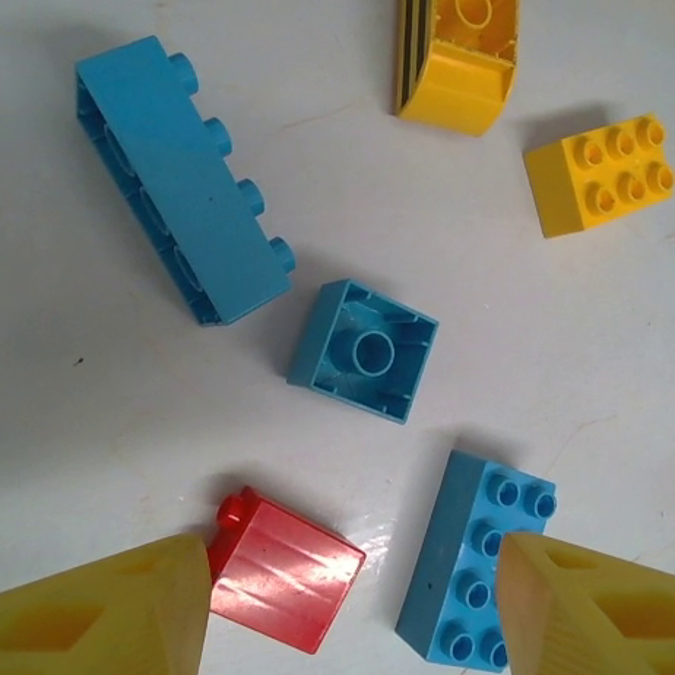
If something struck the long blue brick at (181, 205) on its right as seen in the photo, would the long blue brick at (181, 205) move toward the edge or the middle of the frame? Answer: the edge
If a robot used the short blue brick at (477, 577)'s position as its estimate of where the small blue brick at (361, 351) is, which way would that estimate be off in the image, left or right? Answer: right
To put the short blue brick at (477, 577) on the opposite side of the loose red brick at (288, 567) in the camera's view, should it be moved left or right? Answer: left
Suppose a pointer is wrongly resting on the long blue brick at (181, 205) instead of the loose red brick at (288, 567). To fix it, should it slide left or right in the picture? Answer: right
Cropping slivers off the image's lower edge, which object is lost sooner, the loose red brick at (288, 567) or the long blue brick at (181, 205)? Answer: the loose red brick
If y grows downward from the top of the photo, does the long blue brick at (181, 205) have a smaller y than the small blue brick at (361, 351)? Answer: yes
